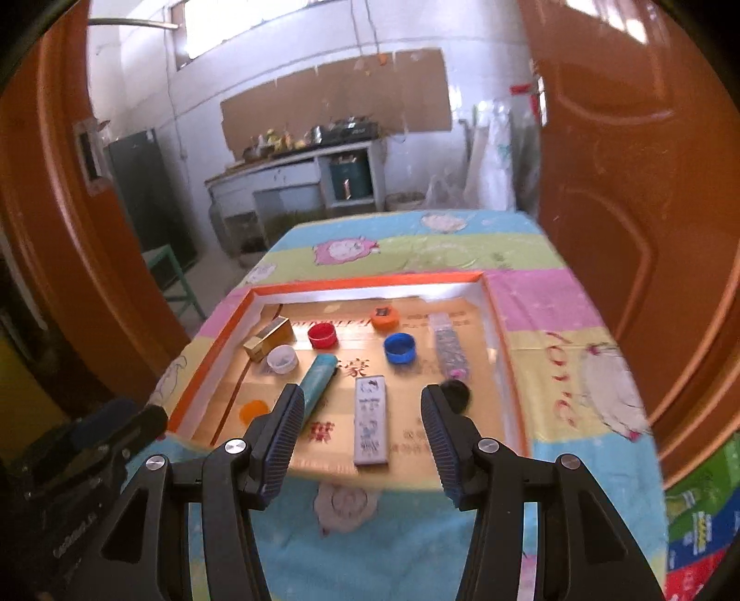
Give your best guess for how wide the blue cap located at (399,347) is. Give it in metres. Somewhere near 0.030 m.
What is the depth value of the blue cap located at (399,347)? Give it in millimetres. Somewhere near 271 mm.
